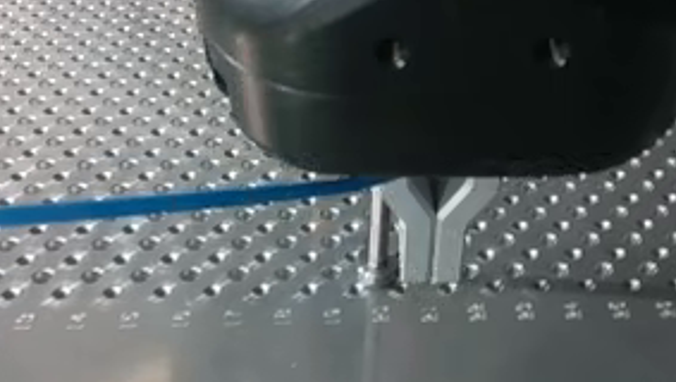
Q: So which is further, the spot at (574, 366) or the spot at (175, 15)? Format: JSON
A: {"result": "spot at (175, 15)"}
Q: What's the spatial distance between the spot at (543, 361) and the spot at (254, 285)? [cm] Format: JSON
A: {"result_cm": 12.2}
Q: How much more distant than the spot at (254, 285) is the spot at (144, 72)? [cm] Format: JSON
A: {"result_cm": 14.1}
